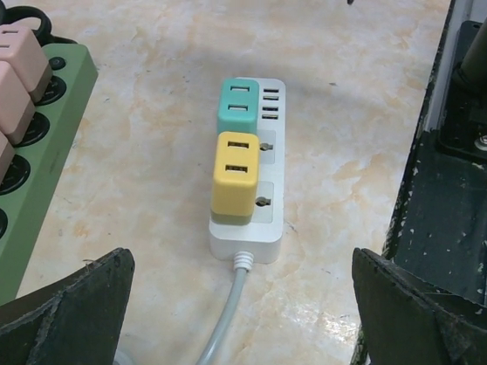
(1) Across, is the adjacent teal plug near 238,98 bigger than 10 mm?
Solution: Yes
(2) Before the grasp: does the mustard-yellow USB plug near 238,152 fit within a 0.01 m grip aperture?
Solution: No
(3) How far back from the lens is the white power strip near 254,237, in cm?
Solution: Estimated at 24.0 cm.
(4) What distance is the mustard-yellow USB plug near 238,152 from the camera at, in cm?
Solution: Looks like 21.9 cm.
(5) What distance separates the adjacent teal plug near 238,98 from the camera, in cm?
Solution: 24.2 cm from the camera.
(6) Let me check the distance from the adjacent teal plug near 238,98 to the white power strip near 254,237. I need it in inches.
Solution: That's roughly 3.5 in.
